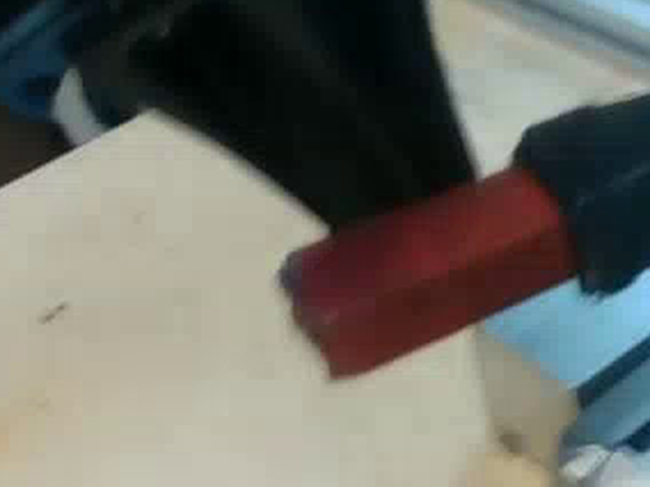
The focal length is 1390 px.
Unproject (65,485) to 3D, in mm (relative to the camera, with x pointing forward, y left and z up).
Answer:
(497, 90, -85)

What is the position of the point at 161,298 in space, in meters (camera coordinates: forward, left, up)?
(0.569, 0.065, -0.022)

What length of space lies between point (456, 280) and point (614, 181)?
0.036 m

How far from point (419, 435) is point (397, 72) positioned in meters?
0.252

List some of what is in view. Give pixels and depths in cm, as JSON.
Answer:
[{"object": "wooden table", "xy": [60, 481], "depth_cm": 49.8}]

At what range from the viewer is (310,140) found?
0.249 m

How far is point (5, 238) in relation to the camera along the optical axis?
2.050 ft

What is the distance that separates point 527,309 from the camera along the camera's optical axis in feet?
1.434

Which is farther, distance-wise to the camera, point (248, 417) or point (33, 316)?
point (33, 316)

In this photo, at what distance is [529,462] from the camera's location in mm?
454

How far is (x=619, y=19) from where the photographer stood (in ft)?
2.009

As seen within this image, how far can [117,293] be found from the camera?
1.895ft

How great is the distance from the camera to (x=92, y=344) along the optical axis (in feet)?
1.823

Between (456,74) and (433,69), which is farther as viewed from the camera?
(456,74)

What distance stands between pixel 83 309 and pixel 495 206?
348 millimetres

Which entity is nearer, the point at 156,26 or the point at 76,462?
the point at 156,26

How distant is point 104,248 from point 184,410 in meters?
0.116

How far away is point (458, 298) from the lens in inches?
9.70
